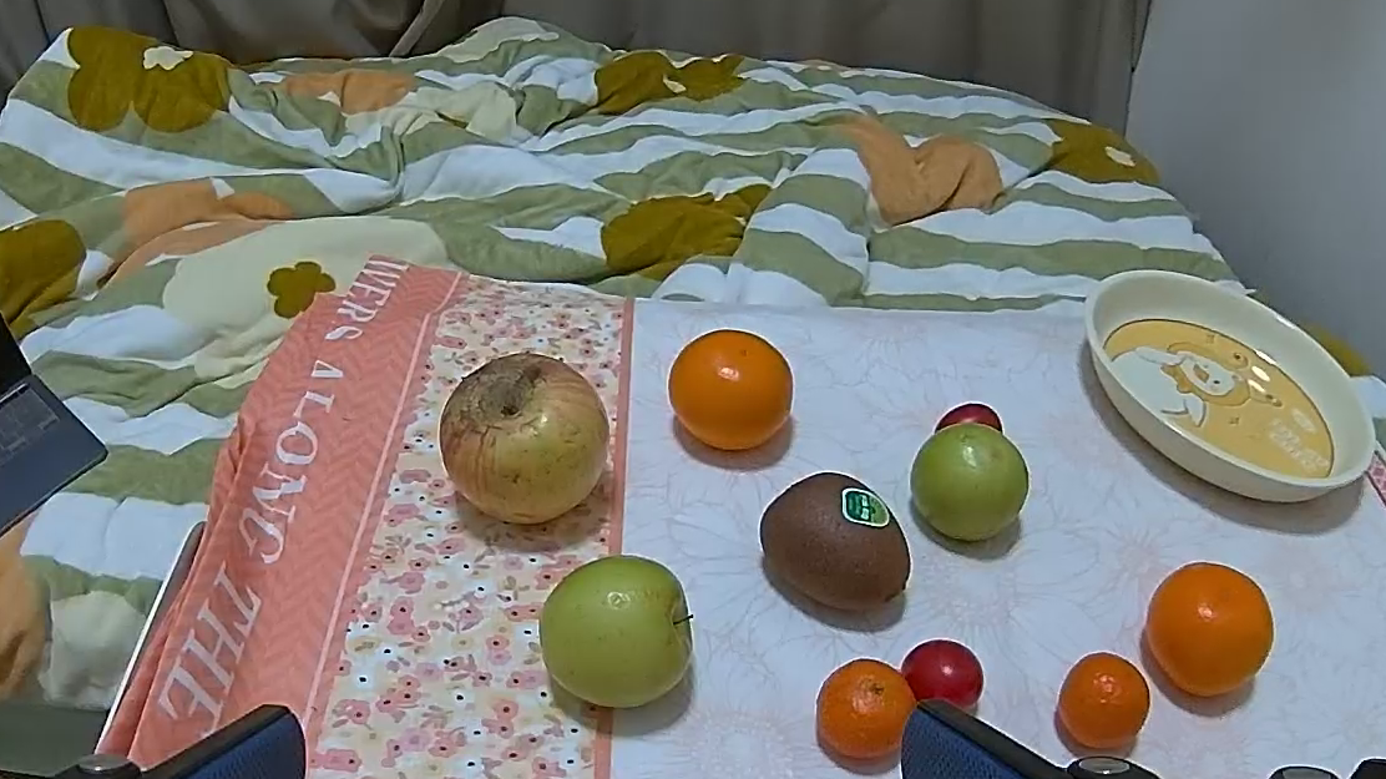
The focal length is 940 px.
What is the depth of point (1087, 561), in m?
0.390
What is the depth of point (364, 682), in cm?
35.1
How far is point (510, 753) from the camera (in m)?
0.330
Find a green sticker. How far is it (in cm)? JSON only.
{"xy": [855, 501], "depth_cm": 36.2}
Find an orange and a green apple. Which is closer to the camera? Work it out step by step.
Orange: pixel (731, 383), depth ≈ 41.8 cm
Green apple: pixel (613, 620), depth ≈ 31.9 cm
Compare the depths: 31.9 < 41.8
Closer: green apple
